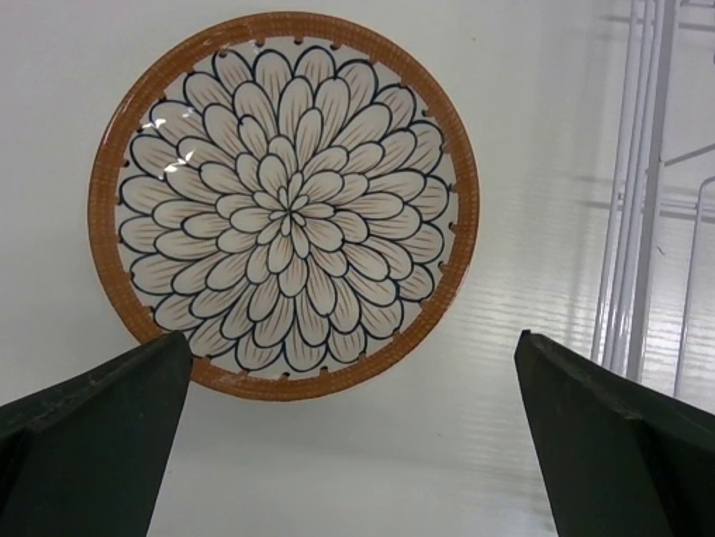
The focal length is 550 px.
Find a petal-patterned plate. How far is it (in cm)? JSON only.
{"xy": [283, 210], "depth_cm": 31.2}
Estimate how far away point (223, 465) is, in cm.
30.8
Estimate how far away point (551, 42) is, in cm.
31.8
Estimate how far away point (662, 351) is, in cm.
29.9
